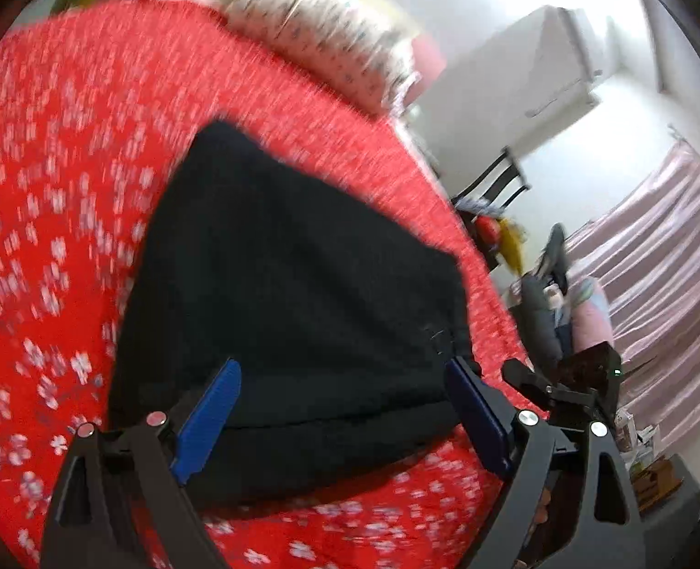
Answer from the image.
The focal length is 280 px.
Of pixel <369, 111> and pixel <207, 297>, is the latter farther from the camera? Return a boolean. False
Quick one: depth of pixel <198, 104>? ~25.2 cm
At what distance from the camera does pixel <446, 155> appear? ~196.8 cm
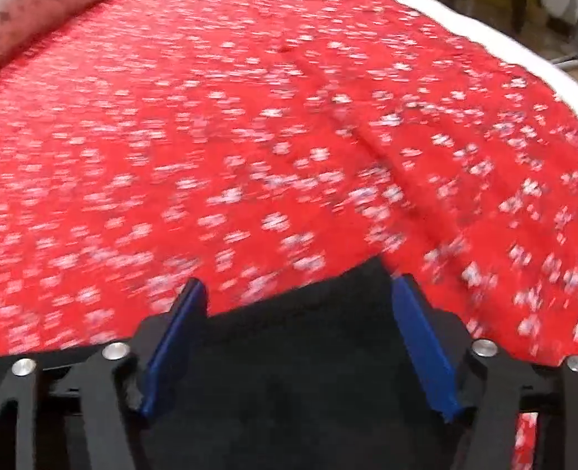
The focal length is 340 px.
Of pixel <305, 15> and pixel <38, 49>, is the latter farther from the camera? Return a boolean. True
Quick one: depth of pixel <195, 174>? ~22.7 cm
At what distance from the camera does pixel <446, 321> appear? ~8.8 cm
